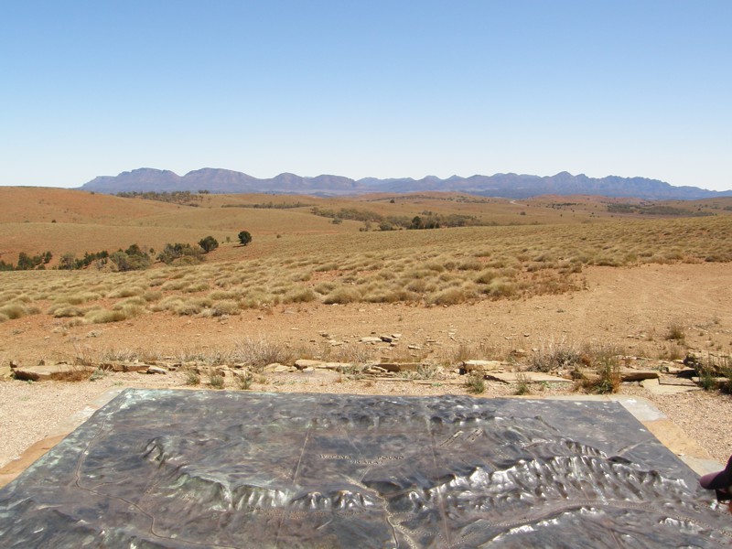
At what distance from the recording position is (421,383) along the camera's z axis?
7164 millimetres

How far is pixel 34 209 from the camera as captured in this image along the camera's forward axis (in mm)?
75500

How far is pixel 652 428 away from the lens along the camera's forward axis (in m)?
4.95

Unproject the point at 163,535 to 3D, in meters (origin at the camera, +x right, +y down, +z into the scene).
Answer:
(-1.19, 1.54, 3.00)

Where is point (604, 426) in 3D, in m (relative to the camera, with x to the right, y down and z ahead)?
(2.07, 1.32, 4.42)

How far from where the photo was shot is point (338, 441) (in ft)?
13.4

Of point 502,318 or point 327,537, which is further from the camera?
point 502,318

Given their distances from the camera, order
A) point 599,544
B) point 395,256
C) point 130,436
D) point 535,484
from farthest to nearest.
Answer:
point 395,256
point 130,436
point 535,484
point 599,544

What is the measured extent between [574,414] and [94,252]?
49084 millimetres

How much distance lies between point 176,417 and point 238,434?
761 millimetres

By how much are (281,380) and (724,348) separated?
8306 millimetres

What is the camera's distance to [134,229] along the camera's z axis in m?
56.5

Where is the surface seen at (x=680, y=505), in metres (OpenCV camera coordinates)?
(2.03, 1.49, 3.28)

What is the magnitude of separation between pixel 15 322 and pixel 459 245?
23.8 meters

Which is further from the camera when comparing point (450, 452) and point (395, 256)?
point (395, 256)

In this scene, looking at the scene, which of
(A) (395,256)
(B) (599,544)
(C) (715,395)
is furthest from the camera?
(A) (395,256)

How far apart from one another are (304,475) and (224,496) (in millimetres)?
554

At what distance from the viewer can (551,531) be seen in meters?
2.99

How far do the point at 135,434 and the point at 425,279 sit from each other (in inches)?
561

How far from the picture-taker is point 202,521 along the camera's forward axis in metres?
3.13

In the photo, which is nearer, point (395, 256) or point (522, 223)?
point (395, 256)

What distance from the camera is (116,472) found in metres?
3.66

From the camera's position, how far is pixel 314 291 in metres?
16.9
